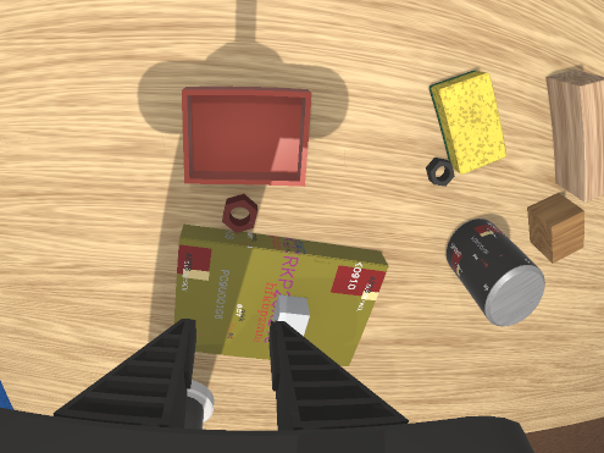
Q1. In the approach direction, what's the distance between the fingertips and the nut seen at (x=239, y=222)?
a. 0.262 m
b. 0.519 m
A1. a

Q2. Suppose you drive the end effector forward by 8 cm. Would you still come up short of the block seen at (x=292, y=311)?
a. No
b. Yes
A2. b

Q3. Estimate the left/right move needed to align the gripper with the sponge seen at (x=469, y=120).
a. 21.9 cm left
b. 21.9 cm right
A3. b

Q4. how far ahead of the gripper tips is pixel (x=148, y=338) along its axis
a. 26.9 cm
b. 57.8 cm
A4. a

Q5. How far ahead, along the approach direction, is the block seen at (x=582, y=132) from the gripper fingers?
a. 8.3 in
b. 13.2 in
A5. a

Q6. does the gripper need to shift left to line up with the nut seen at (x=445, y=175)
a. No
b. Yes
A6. a

